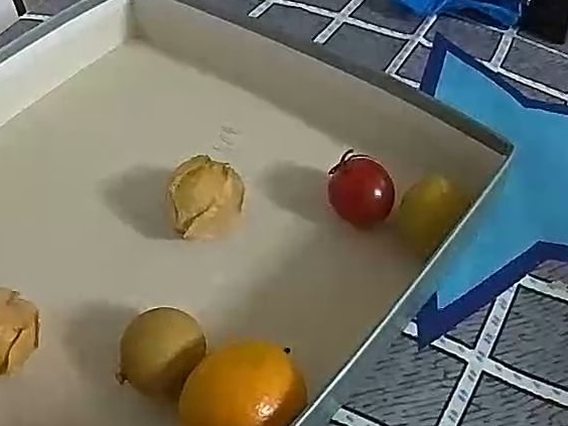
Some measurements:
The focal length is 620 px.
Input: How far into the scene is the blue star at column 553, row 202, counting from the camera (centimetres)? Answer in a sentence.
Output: The blue star at column 553, row 202 appears at a camera distance of 22.2 centimetres.
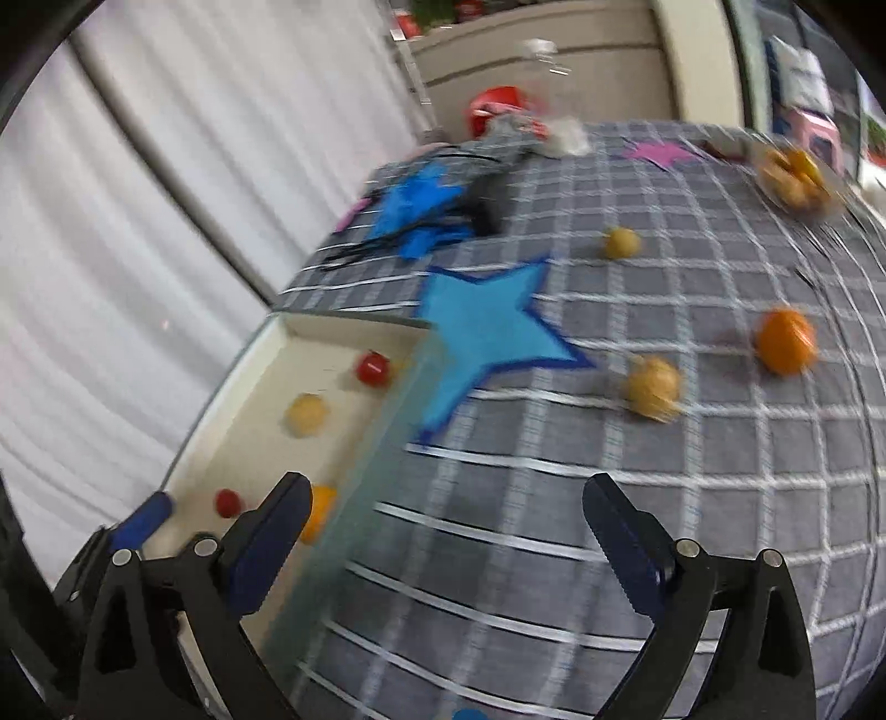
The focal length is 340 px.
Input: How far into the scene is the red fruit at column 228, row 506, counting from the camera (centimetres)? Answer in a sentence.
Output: The red fruit at column 228, row 506 appears at a camera distance of 20.5 centimetres.
